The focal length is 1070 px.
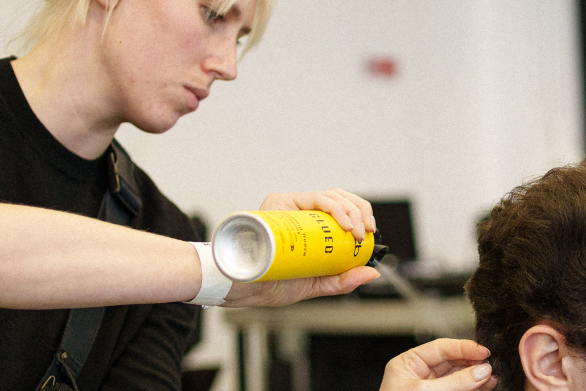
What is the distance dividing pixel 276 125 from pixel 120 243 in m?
4.50

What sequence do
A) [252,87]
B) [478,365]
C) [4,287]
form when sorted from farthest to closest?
[252,87] > [478,365] > [4,287]

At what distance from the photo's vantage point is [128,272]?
33.0 inches

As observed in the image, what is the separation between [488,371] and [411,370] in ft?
0.26

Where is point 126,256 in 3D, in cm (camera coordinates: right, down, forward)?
(-13, 5, 84)

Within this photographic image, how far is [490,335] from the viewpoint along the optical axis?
131cm

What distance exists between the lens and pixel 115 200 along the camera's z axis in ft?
4.01

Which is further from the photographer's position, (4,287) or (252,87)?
(252,87)

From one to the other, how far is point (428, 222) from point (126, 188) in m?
4.99

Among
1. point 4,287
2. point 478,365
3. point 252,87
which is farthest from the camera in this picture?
point 252,87

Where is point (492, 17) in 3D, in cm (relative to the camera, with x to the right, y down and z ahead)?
(121, -106, 650)

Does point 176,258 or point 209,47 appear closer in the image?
point 176,258

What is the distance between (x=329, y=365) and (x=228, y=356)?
1.89ft

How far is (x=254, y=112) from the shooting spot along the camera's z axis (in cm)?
521

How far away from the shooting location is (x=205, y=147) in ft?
16.4

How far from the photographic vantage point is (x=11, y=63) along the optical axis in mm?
1214

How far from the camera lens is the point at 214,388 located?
13.4 ft

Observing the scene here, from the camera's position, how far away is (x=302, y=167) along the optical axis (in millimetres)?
5428

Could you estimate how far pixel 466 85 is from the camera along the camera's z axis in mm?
6376

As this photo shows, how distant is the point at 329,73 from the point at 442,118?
94 cm

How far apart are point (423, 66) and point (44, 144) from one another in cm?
509

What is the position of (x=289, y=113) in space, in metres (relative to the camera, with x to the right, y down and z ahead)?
(-0.01, -0.41, 5.39)

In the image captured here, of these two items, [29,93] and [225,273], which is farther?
[29,93]
